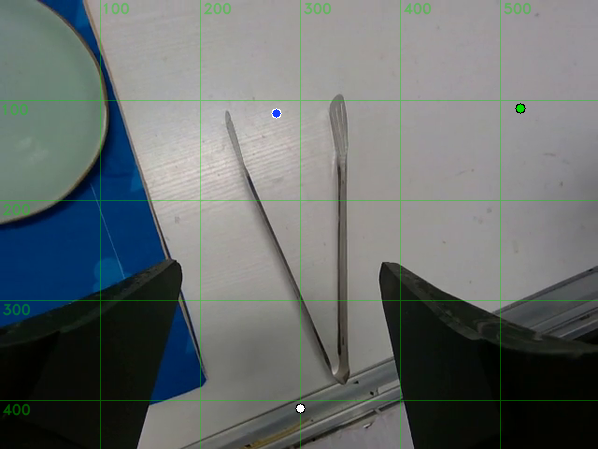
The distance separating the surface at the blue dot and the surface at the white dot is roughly 29.0 cm.
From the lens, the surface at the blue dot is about 36.0 cm away.
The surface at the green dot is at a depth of 40.9 cm.
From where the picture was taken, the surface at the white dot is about 35.9 cm away.
